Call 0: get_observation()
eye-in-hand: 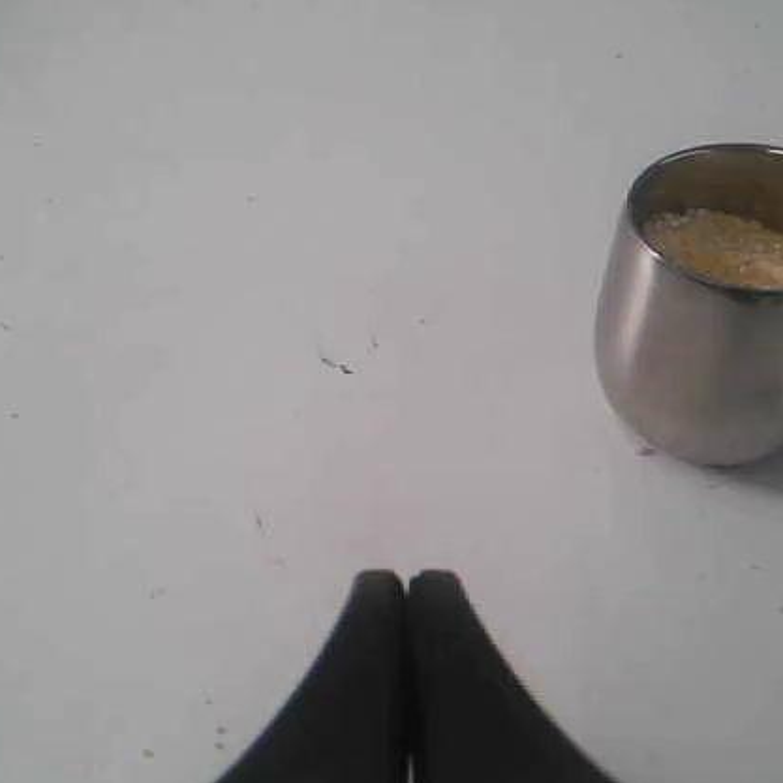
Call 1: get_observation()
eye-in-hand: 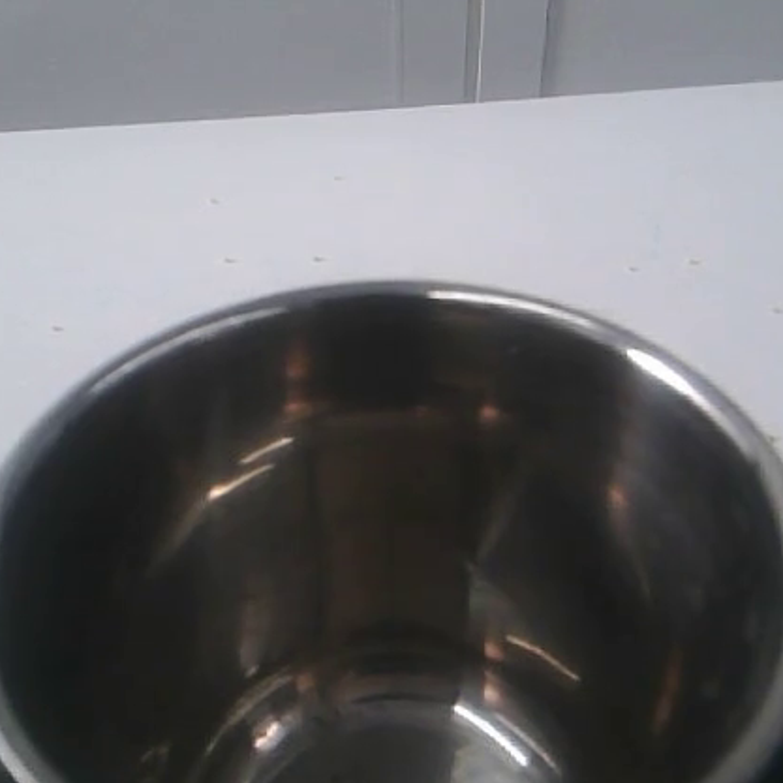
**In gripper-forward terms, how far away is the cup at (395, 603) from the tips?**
0.9 cm

